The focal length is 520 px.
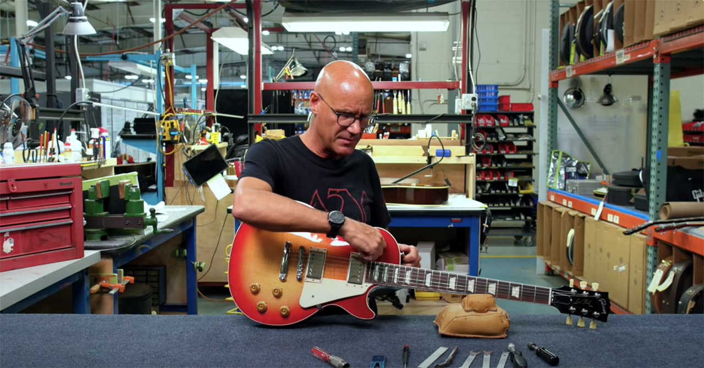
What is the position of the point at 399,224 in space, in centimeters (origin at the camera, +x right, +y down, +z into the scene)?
(30, 26, 334)

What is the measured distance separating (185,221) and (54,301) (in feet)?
3.04

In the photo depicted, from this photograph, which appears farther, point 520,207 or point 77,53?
point 520,207

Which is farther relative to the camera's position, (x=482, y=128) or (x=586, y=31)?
(x=482, y=128)

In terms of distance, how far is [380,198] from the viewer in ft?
5.94

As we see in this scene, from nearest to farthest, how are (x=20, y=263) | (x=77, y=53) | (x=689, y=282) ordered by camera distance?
1. (x=20, y=263)
2. (x=689, y=282)
3. (x=77, y=53)

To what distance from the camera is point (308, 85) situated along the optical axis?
13.1ft

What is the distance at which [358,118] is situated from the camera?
1.58m

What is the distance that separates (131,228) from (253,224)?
4.54 feet

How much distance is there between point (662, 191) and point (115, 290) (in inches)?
129

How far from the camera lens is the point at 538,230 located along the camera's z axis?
5.30 metres

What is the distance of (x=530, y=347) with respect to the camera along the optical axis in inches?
50.8

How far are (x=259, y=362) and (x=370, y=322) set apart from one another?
0.38 metres

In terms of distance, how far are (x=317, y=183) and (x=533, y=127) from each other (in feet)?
22.4

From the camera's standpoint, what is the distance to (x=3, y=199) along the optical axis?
6.28 feet

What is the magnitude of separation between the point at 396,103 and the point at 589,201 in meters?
1.92

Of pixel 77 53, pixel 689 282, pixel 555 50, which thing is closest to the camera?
pixel 689 282

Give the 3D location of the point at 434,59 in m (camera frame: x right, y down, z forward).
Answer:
(1.66, -2.51, 10.48)

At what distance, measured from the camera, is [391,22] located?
153 inches

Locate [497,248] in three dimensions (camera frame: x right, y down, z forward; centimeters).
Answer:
(188, 83, 676)

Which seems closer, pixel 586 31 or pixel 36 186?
pixel 36 186

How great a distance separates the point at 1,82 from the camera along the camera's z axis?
44.2ft

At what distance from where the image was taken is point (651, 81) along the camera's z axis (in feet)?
17.2
